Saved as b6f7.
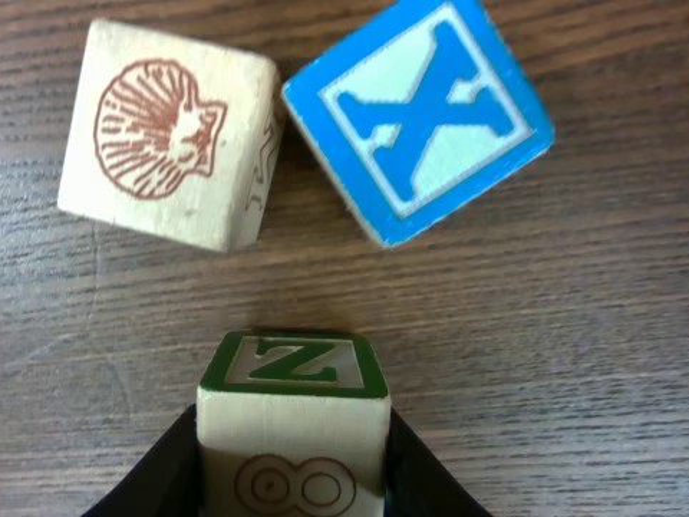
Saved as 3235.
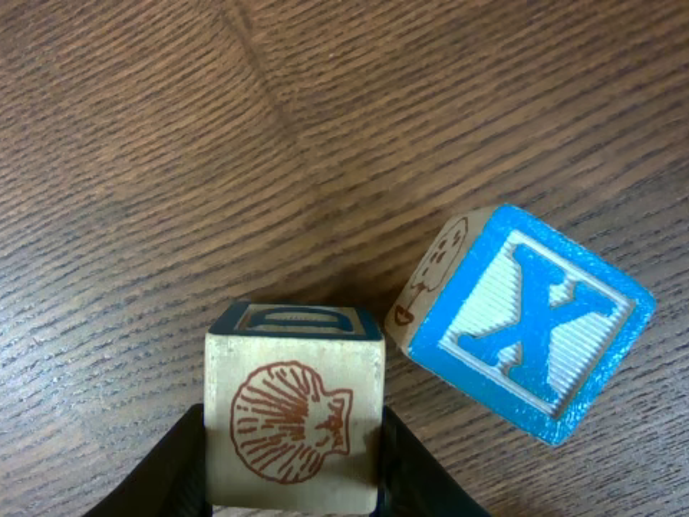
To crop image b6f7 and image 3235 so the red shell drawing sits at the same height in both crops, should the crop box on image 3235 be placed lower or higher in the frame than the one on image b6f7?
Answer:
Lower.
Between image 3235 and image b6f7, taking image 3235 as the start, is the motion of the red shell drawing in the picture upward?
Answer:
Yes.
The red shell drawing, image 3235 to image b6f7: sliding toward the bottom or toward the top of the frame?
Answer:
Toward the top.
